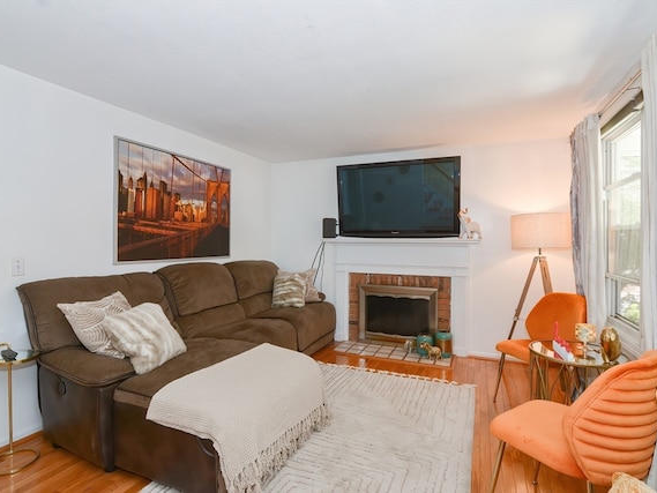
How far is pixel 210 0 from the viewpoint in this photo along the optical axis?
1.53 m

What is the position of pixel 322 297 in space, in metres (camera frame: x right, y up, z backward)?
(-0.07, -0.64, -4.36)

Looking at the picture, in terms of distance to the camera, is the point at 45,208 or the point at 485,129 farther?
the point at 485,129

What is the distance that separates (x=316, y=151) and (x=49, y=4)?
2.91m

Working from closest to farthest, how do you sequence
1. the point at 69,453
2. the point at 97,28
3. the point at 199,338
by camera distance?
the point at 97,28 → the point at 69,453 → the point at 199,338

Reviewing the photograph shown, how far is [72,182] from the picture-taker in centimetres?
249

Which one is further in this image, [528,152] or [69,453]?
[528,152]

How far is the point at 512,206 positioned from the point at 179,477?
372cm

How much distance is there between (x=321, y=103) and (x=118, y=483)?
8.99ft

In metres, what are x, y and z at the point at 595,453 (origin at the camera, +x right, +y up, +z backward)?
(1.02, -0.79, -1.33)

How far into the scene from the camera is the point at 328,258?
4.59 meters

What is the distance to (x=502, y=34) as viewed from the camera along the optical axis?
5.88 feet

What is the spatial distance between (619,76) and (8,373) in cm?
416

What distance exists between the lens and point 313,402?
7.07ft

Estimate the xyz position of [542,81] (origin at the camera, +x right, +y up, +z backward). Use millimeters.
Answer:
(1440, 1113, -2351)

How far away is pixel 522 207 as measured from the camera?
370cm

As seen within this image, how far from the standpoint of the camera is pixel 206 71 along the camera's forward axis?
2.18 m

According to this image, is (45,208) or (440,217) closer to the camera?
(45,208)

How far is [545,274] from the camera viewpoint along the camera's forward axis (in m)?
3.22

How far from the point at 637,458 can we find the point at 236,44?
8.65 feet

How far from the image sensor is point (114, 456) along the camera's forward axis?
1.91 meters

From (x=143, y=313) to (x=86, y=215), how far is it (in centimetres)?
97

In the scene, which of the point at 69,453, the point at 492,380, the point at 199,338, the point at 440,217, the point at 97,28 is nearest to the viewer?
the point at 97,28
